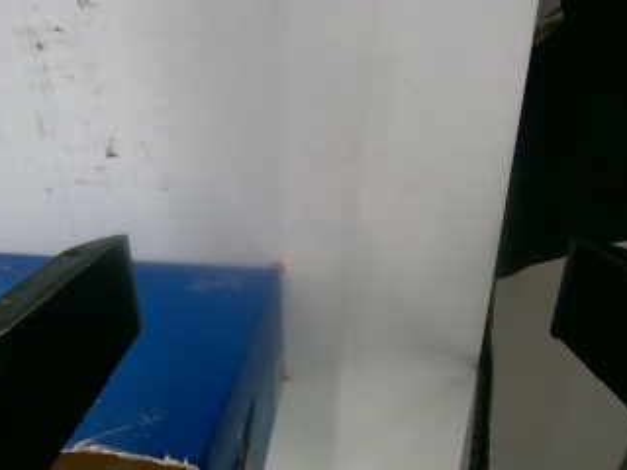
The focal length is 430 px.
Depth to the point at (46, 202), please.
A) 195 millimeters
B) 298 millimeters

B

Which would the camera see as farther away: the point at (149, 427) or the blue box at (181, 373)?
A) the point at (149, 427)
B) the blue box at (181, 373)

B

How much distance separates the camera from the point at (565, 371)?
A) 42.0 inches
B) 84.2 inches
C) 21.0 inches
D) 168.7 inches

A

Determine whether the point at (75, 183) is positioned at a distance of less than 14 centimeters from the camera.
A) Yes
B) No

B

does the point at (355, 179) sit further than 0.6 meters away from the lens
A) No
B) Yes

A

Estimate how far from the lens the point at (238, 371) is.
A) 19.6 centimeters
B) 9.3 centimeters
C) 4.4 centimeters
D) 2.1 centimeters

A

